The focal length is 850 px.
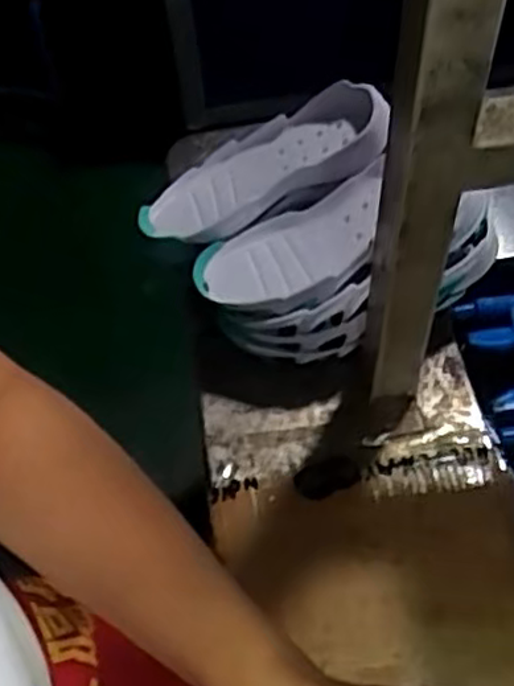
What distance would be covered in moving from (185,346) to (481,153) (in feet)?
1.512

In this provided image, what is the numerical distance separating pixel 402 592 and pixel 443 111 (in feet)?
1.203

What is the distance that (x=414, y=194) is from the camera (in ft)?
1.722

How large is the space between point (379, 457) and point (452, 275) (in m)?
0.166

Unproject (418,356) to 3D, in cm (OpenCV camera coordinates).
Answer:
(12.5, 1.0, 66.2)

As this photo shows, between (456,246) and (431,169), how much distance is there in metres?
0.201

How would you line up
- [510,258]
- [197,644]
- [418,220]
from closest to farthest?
1. [197,644]
2. [418,220]
3. [510,258]

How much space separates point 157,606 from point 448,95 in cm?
30.0

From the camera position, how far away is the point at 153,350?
0.903 metres

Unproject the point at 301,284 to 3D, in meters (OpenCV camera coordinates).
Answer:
(0.037, -0.048, 0.704)

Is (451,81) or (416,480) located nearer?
(451,81)

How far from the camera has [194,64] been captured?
1.850m

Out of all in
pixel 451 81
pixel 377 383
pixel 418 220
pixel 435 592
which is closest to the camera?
pixel 451 81

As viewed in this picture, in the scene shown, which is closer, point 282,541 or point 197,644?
point 197,644

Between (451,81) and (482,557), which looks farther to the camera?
(482,557)

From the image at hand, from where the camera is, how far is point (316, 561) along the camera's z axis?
2.200ft

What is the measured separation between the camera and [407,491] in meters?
0.700

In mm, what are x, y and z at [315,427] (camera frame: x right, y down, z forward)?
(50, 72, 734)

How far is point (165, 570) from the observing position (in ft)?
1.168

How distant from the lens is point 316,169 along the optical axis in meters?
0.733

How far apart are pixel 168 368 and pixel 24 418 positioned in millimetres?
518

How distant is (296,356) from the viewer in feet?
2.435

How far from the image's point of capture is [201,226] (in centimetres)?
74.7
